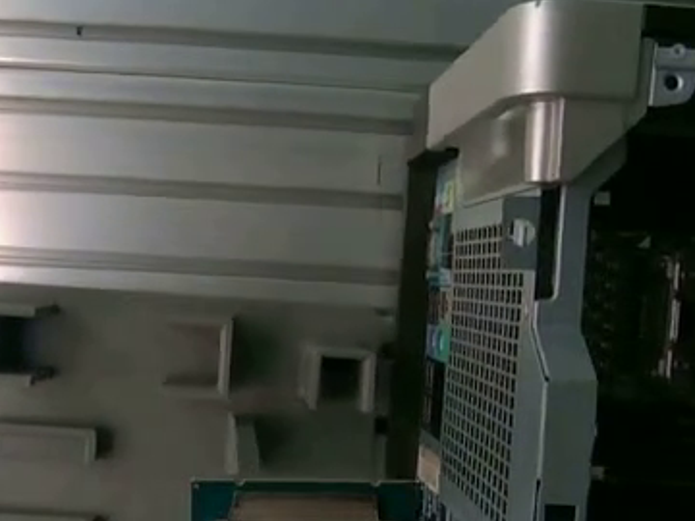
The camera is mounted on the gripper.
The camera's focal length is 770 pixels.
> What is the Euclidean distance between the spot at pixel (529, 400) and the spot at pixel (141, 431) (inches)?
Approximately 8 in
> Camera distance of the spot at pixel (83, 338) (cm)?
Approximately 38 cm
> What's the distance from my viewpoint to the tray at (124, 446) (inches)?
Approximately 15 in
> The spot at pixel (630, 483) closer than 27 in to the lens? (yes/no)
Yes
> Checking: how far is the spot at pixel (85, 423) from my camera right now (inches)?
Approximately 15 in
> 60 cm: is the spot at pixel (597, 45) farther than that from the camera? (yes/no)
No
